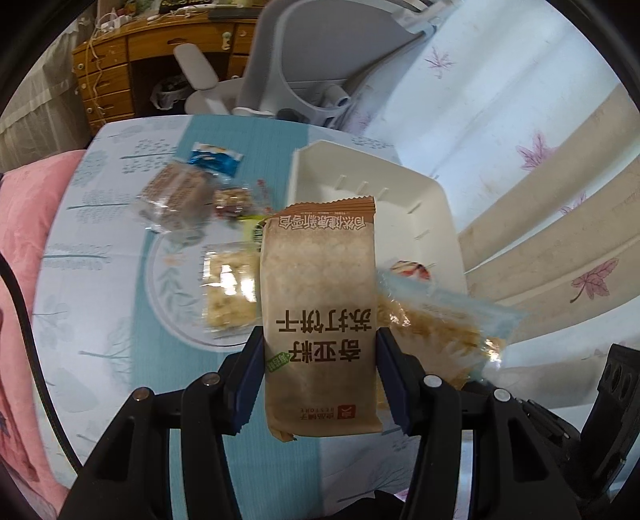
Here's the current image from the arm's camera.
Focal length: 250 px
[request] Jaw opening for the brown cracker packet at (319, 255)? In centimetres, please. A rough figure will do. Don't use digits.
[reply] Five centimetres.
[request] How far is the brown cracker packet at (319, 255) from me, looking through this camera? In centimetres, please. A rough figure will do. Don't use digits.
[reply] Twelve centimetres.
